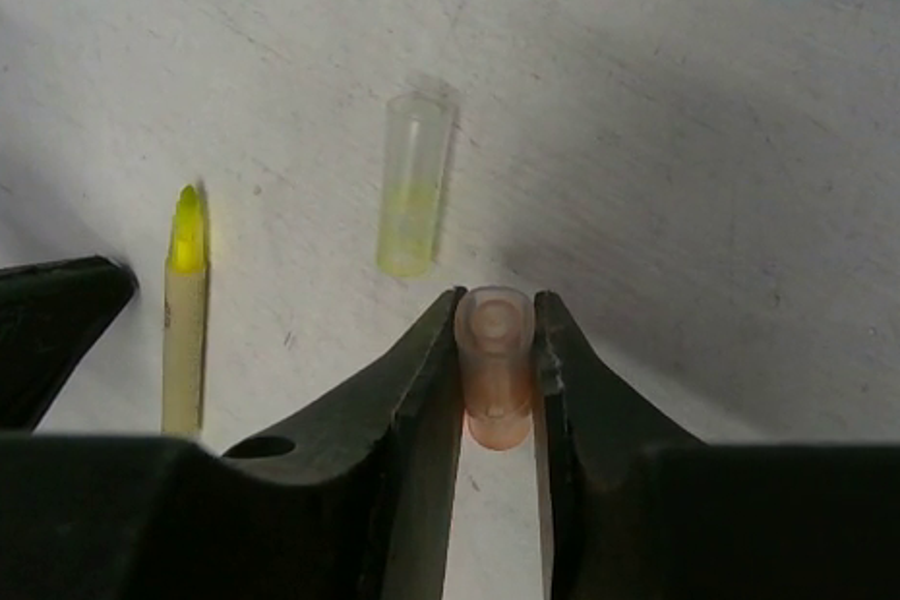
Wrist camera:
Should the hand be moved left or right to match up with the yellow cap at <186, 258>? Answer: Left.
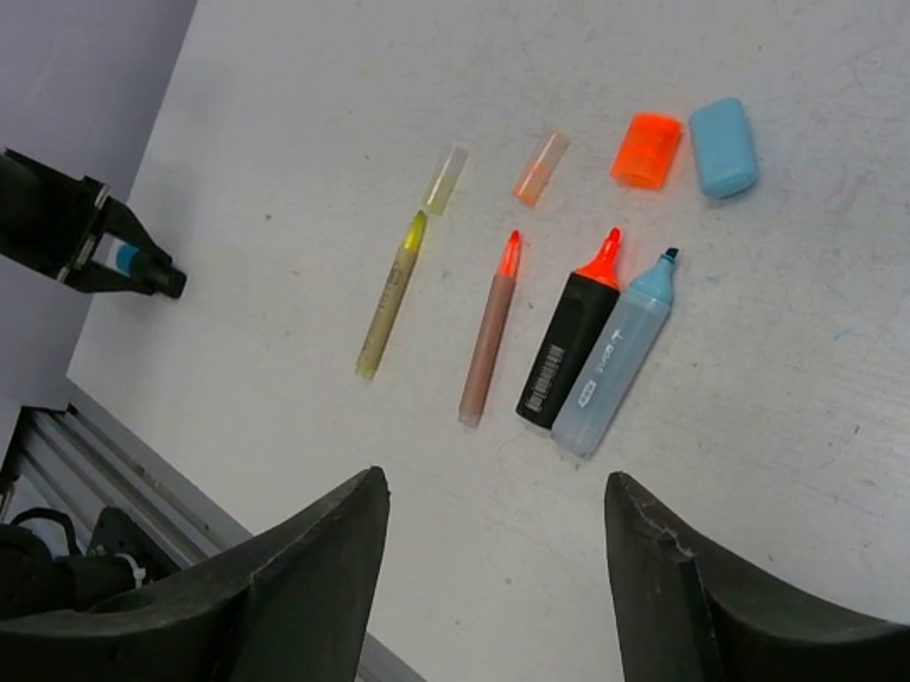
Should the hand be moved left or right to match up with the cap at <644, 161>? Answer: Right.
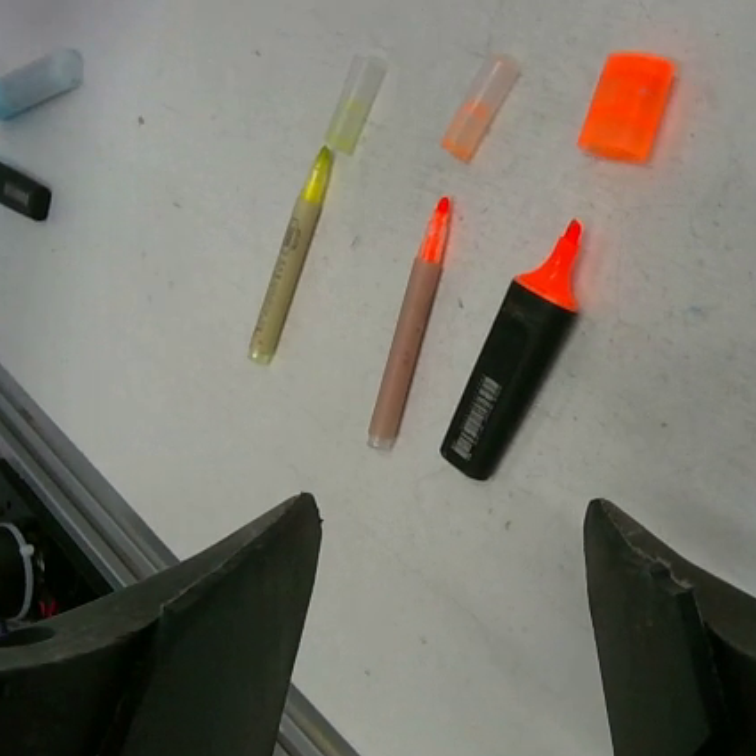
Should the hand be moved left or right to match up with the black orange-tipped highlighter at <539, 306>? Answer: Right.
